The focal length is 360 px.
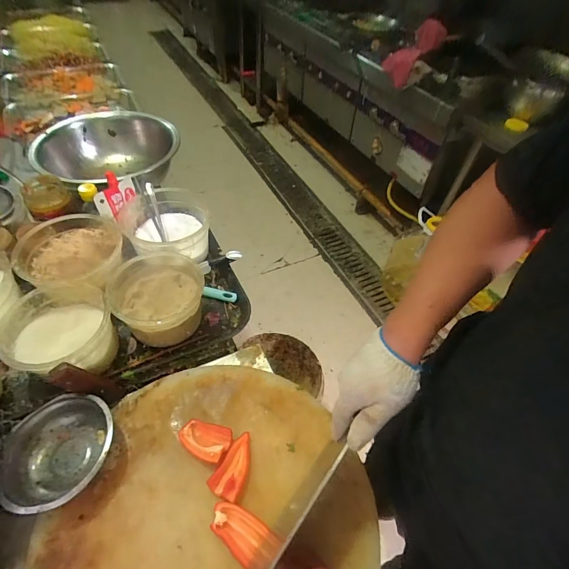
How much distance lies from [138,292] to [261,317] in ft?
3.290

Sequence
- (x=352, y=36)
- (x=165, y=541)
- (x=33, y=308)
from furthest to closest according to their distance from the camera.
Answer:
(x=352, y=36)
(x=33, y=308)
(x=165, y=541)

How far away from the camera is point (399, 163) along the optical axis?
1759mm

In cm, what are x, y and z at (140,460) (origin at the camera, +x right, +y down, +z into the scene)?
(-19.9, 24.2, 49.4)

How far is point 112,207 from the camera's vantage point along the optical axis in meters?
0.689

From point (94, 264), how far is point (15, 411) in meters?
0.278

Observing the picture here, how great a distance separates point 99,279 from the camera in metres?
0.603

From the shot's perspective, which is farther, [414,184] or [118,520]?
[414,184]

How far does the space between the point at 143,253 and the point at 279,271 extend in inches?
48.59

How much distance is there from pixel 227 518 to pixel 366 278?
1548 mm

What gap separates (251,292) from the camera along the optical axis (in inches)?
67.38

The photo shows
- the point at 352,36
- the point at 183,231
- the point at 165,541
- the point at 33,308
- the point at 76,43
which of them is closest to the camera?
the point at 165,541

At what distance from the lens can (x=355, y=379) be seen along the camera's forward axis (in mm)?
410

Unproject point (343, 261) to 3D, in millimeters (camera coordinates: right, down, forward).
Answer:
(325, -127, 1974)

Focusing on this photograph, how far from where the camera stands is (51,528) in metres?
0.444

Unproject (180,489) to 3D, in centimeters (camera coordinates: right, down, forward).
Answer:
(-13.9, 27.4, 47.9)

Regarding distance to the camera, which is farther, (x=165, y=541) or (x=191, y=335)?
(x=191, y=335)

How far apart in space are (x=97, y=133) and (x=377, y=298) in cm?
135.6

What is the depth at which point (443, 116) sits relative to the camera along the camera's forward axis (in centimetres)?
154.4

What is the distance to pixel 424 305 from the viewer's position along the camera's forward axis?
0.405 m

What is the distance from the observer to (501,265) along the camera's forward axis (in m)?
0.413

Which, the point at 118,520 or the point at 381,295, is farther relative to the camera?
the point at 381,295

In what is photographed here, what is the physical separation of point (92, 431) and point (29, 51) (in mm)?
1765
